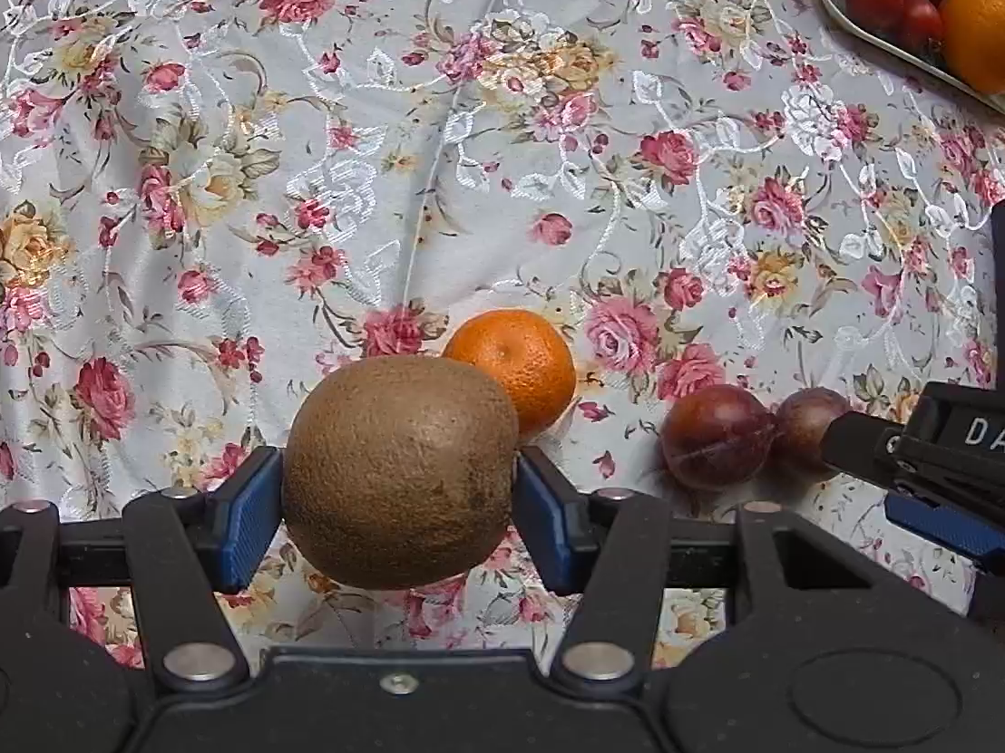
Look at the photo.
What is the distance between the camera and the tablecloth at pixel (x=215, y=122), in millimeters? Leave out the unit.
236

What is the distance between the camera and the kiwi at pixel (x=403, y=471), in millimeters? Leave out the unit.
119

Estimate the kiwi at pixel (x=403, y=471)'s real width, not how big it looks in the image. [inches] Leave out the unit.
1.7

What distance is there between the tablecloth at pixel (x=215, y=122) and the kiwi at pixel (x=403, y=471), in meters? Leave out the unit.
0.166

